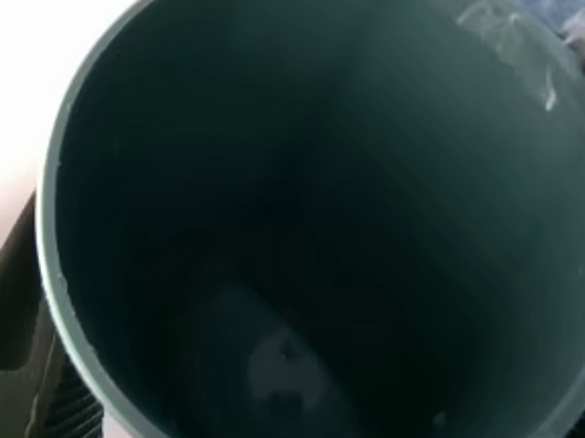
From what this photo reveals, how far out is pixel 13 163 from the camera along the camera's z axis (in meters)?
0.41

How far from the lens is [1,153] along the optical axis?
391 mm

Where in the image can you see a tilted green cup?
(335,219)

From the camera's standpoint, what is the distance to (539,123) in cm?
8.9

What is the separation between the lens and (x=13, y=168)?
0.41 m
